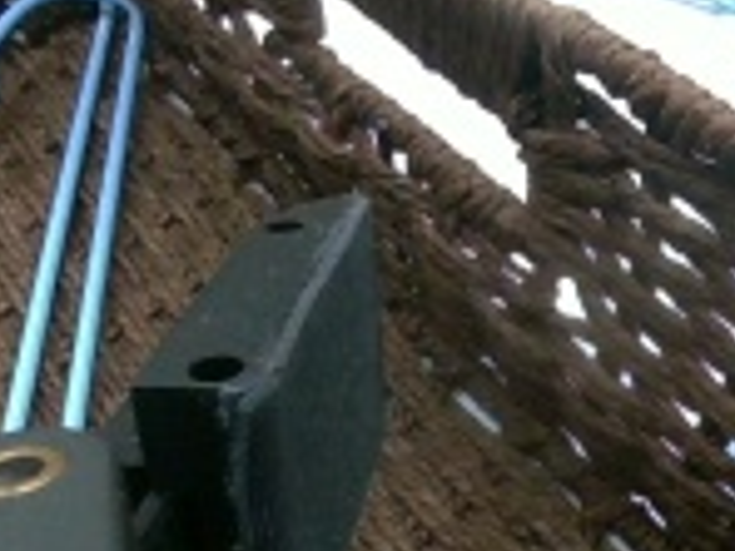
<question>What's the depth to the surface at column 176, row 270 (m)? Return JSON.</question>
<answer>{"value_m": 0.304}</answer>
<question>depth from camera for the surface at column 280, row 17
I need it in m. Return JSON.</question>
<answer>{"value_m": 0.268}</answer>
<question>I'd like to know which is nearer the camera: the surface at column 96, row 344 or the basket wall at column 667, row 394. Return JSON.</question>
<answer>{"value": "basket wall at column 667, row 394"}</answer>
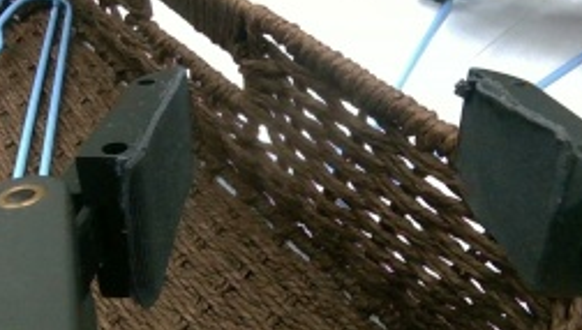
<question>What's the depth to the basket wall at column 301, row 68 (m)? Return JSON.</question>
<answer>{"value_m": 0.180}</answer>
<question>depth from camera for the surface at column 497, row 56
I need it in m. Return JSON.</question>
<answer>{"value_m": 0.347}</answer>
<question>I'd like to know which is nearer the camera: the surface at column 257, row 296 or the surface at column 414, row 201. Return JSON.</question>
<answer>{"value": "surface at column 414, row 201"}</answer>
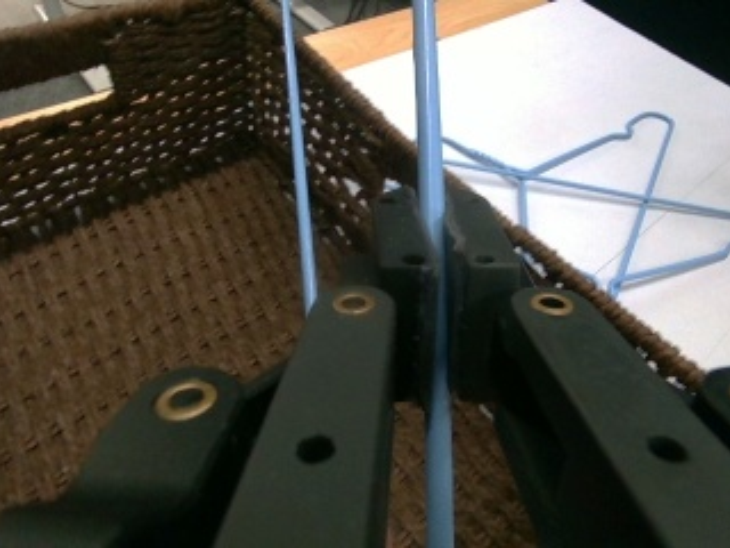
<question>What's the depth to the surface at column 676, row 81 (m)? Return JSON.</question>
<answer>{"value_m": 0.549}</answer>
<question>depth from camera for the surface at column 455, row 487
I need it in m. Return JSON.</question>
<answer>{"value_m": 0.253}</answer>
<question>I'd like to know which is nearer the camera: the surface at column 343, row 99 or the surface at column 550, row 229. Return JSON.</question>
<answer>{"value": "surface at column 343, row 99"}</answer>
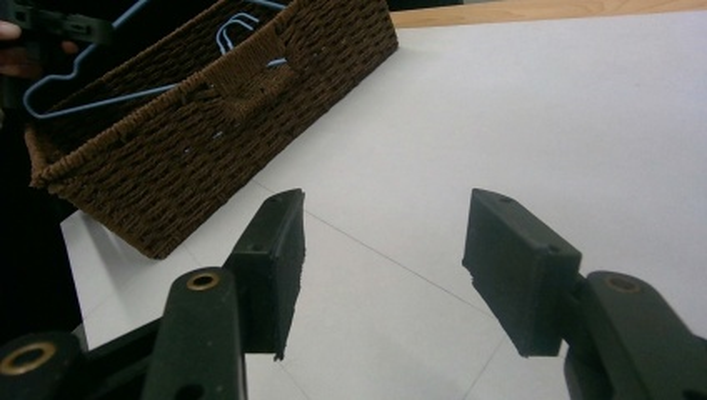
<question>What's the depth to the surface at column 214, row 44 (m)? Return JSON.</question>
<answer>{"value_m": 0.547}</answer>
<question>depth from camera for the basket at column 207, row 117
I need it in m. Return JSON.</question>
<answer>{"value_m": 0.328}</answer>
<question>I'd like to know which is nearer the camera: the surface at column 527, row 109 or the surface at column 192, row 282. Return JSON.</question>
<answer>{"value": "surface at column 192, row 282"}</answer>
